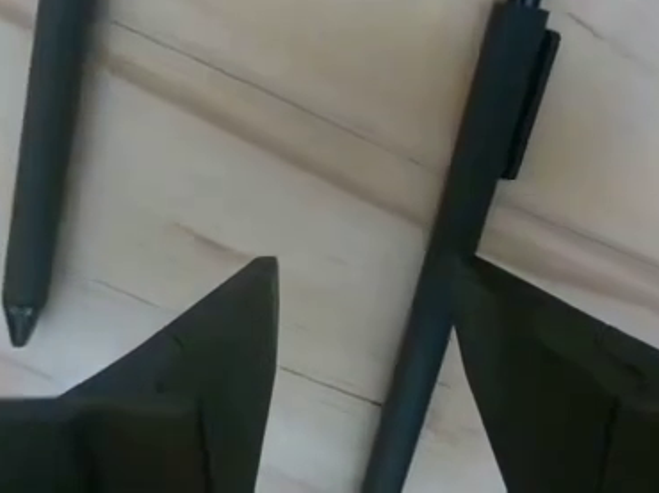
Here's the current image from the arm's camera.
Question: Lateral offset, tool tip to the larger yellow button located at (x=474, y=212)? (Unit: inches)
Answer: no larger yellow button visible

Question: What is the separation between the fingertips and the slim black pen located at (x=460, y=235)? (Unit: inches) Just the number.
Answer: 1.0

